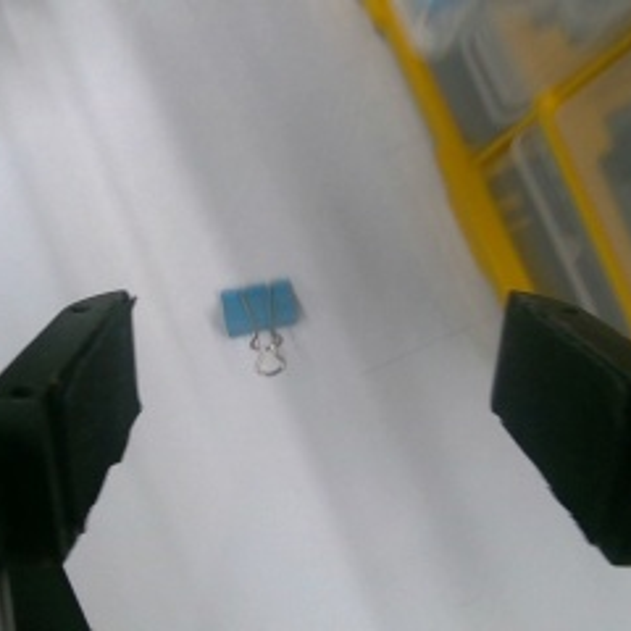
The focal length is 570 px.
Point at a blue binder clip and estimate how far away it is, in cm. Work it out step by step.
Pixel: (261, 306)
Edges: (255, 284), (273, 375)
Size in pixels = √((273 - 255)² + (375 - 284)²) = 93 px
Real size ≈ 5.6 cm
Distance from the camera = focal length × real size / size in pixels = 570 × 5.6 / 93 = 34.3 cm
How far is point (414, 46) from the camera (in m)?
0.328
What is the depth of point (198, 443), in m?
0.347
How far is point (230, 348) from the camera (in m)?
0.350
